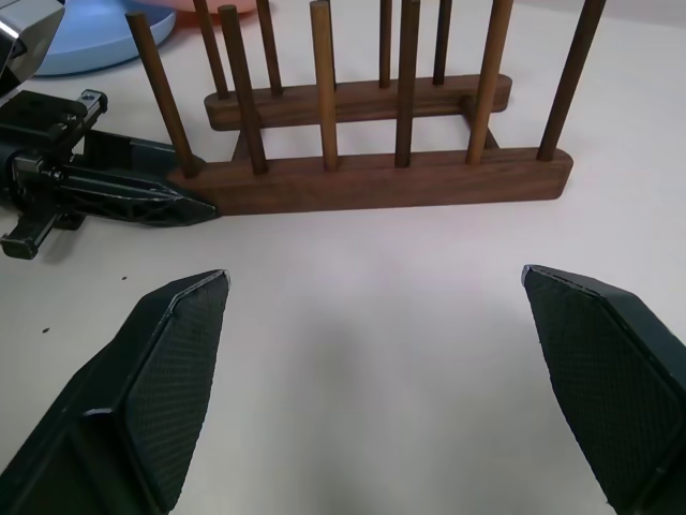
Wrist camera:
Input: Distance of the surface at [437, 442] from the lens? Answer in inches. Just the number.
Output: 5.3
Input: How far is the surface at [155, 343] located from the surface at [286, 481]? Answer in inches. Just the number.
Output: 3.5
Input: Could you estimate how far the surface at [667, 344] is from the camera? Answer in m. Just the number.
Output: 0.064
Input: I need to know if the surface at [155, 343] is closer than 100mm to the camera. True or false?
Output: true
